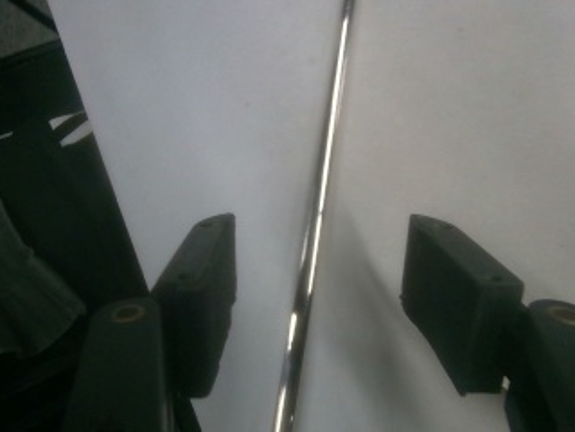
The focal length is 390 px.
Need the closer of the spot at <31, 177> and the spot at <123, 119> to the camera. the spot at <123, 119>
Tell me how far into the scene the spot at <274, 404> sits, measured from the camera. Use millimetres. around 132 millimetres
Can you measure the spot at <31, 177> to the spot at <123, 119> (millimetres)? around 104 millimetres
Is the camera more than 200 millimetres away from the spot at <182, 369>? no
